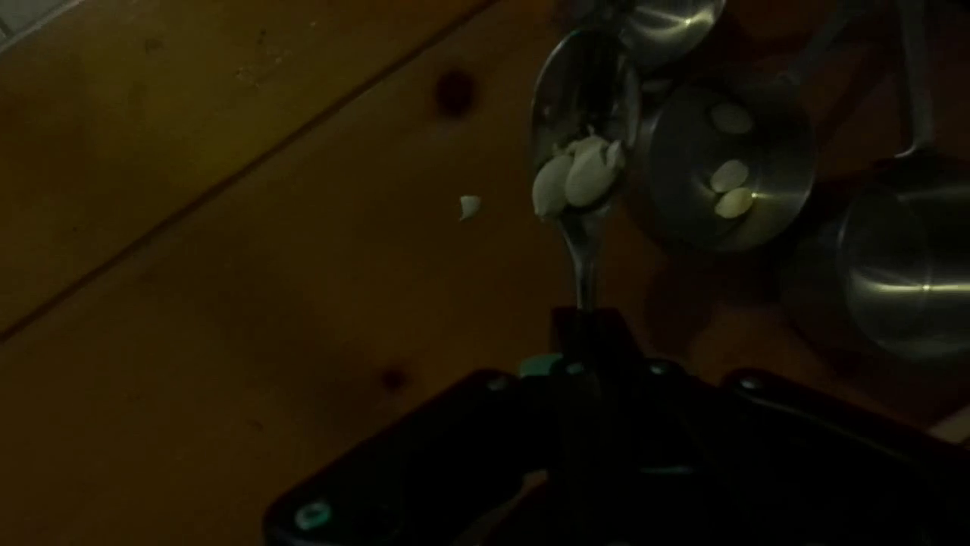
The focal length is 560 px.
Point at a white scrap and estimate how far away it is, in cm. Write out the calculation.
Pixel: (729, 177)
Edge pixels: (710, 185), (747, 166)
Apparent span = sqrt((747 - 710)**2 + (185 - 166)**2) = 42 px
Real span ~ 1.9 cm
Distance = focal length * real span / apparent span = 560 * 1.9 / 42 = 25.3 cm
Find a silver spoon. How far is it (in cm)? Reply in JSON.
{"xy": [587, 86], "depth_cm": 15.9}
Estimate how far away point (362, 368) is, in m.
0.237
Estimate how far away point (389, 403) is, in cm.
24.2
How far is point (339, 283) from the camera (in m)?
0.230
